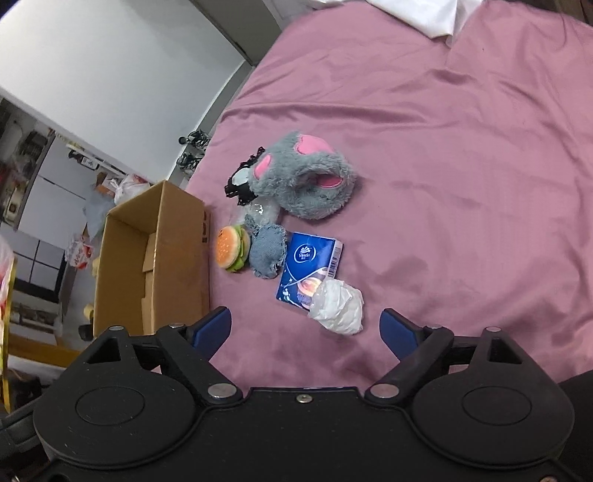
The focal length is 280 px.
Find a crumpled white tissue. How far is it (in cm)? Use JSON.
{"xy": [337, 308], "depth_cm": 21.2}
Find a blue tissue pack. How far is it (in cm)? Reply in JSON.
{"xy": [308, 271], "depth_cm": 24.9}
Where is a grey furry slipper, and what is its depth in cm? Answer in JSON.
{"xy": [304, 178], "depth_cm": 24.0}
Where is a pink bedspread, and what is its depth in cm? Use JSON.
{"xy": [463, 167], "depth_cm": 21.2}
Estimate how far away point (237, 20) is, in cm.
102.2
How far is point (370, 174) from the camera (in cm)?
26.6
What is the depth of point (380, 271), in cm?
22.9
